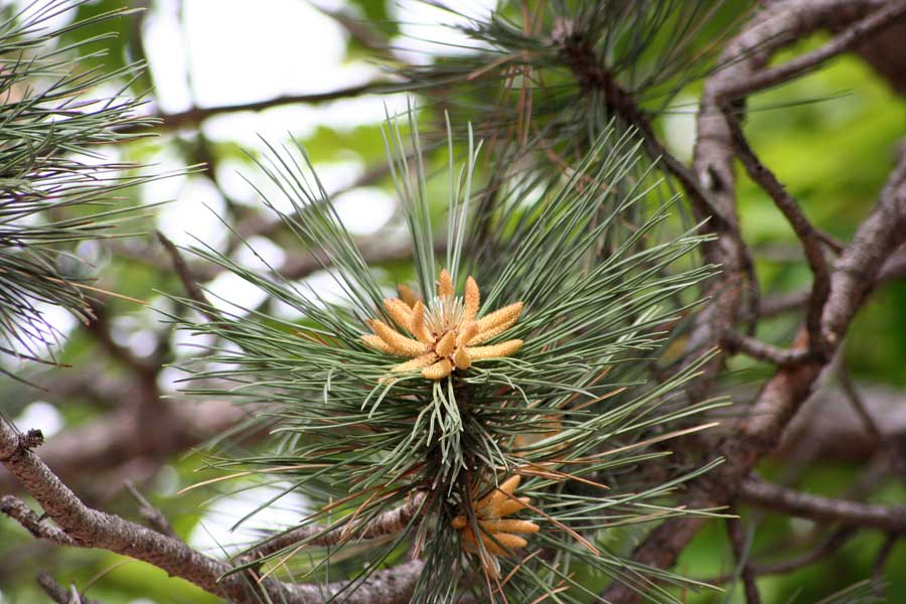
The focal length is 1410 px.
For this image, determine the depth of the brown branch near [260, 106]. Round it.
Roughly 68cm.
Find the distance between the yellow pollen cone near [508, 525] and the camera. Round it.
47cm from the camera.
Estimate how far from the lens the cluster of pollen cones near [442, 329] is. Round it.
Roughly 47cm.
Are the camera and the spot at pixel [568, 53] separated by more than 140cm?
nope
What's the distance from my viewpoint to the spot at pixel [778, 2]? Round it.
Roughly 71cm from the viewpoint.
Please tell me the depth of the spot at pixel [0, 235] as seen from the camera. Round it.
About 46cm.
